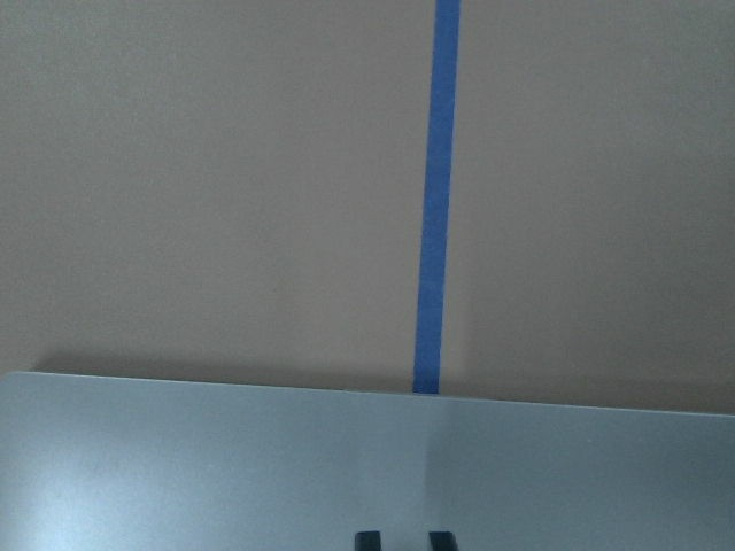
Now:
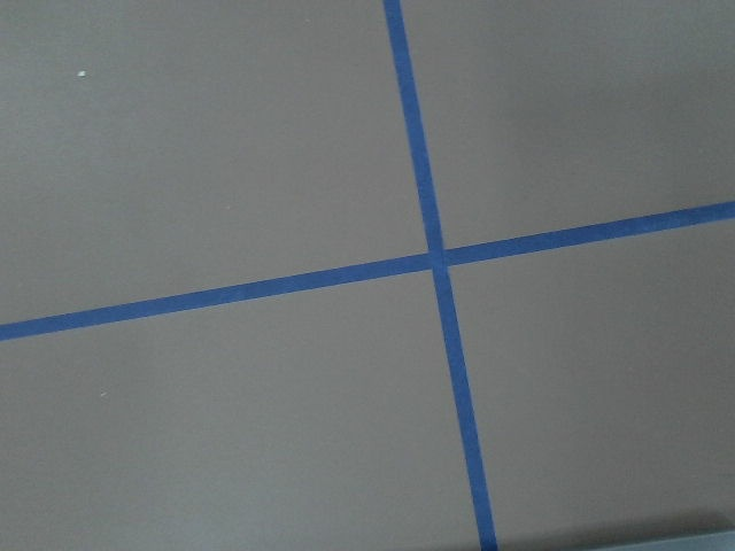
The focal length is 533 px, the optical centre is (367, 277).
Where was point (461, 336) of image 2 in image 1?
[457, 65]
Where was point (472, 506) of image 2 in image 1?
[417, 315]
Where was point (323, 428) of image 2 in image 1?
[223, 153]
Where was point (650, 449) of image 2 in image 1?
[696, 283]
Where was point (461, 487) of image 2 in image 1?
[407, 282]
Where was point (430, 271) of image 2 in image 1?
out of view
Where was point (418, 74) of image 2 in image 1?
out of view
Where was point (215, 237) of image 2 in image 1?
out of view
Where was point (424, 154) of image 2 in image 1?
out of view
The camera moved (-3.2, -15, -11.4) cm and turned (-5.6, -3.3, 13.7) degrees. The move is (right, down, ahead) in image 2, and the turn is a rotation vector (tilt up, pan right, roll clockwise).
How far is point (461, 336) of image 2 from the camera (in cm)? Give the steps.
In image 1: (457, 65)
Lens distortion: small
With the camera's turn undone = (457, 65) rotated by (5.6, 3.3, -13.7) degrees = (431, -20)
Disparity in y = -20 - 336 = -356 px
Pixels from centre = -20 - 277 = -297 px
Depth = (focal length · move down - pixels from centre · move ahead) / disparity = (533 · (-15) - (-297) · (-11.4)) / (-356) = (-7995 - 3385.8) / (-356) = -11380.8 / (-356) = 32.0 cm
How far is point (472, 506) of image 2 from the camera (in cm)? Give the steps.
In image 1: (417, 315)
Lens distortion: small
With the camera's turn undone = (417, 315) rotated by (5.6, 3.3, -13.7) degrees = (449, 247)
Disparity in y = 247 - 506 = -259 px
Pixels from centre = 247 - 277 = -30 px
Depth = (focal length · move down - pixels from centre · move ahead) / disparity = (533 · (-15) - (-30) · (-11.4)) / (-259) = (-7995 - 342) / (-259) = -8337 / (-259) = 32.2 cm
